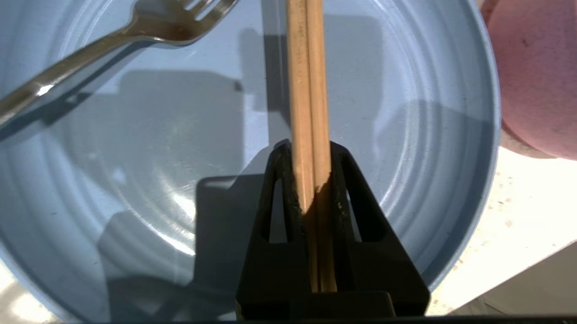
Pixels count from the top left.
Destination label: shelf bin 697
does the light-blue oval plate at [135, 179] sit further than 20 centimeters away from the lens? Nope
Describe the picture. A black gripper holds a pair of wooden sticks over a blue plate with a metal fork on it, and part of a pink object shows at the upper right.
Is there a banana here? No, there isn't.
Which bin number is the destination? The destination is bin 697.
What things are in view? Plate, fork, wooden sticks, black gripper, pink object
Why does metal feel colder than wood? Metal conducts heat away from your skin faster than wood does.
